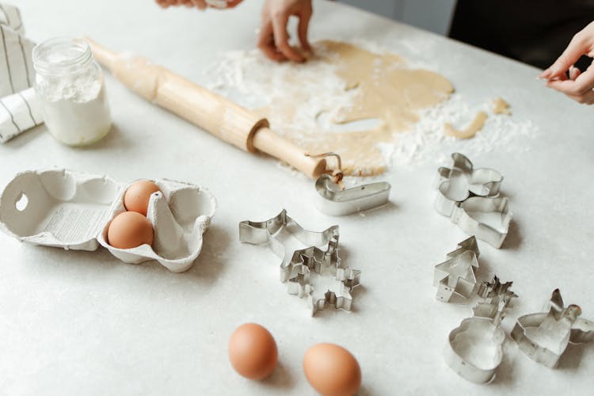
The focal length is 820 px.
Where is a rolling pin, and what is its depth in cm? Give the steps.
Location: (204, 108)
Opposite edges: (85, 39), (323, 172)
Apparent size = sqrt((323 - 85)^2 + (172 - 39)^2) = 273 px
Actual size ≈ 32.0 cm
Distance = focal length * actual size / apparent size = 820 * 32.0 / 273 = 96.1 cm
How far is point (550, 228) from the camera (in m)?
0.885
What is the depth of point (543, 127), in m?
1.001
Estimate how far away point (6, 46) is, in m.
0.970
